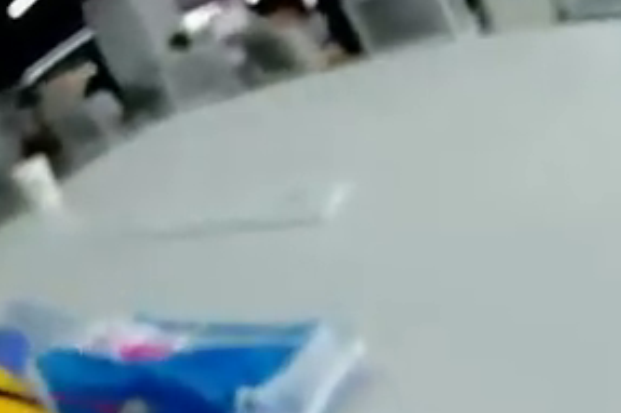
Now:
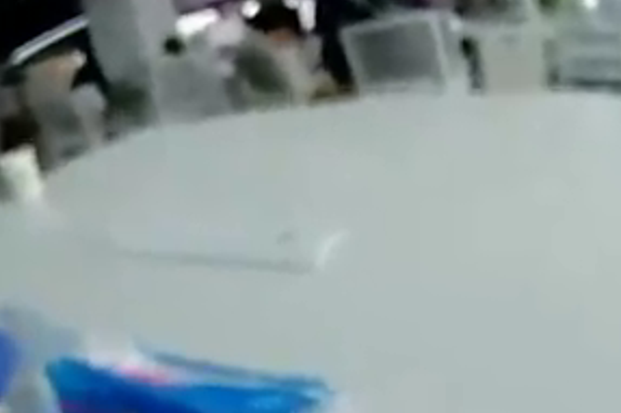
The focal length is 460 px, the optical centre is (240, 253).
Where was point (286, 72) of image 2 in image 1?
[294, 49]
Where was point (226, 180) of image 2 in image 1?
[236, 155]
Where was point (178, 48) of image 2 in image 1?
[185, 43]
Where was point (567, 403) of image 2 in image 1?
[615, 327]
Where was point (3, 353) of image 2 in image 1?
[16, 349]
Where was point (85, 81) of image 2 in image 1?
[98, 88]
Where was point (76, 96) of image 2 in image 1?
[91, 104]
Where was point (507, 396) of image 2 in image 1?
[545, 327]
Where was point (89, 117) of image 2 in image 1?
[107, 123]
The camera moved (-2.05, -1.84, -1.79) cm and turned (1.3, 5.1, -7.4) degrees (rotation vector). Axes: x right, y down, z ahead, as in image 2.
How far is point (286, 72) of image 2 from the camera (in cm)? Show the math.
In image 1: (294, 49)
Lens distortion: too large to triangulate
Estimated depth ~ 218.4 cm
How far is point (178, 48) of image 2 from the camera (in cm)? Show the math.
In image 1: (185, 43)
Lens distortion: too large to triangulate
Estimated depth ~ 288.6 cm
